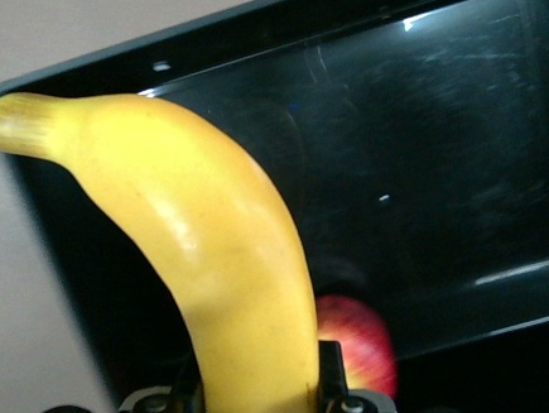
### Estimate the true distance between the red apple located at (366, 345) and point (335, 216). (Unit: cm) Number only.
8

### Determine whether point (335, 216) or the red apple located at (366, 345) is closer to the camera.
red apple located at (366, 345)

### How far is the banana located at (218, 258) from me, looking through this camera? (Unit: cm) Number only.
12

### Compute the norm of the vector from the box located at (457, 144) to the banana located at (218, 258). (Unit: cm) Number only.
22

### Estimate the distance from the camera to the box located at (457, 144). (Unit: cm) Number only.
29

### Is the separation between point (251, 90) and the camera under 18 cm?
no

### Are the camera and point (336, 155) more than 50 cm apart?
no

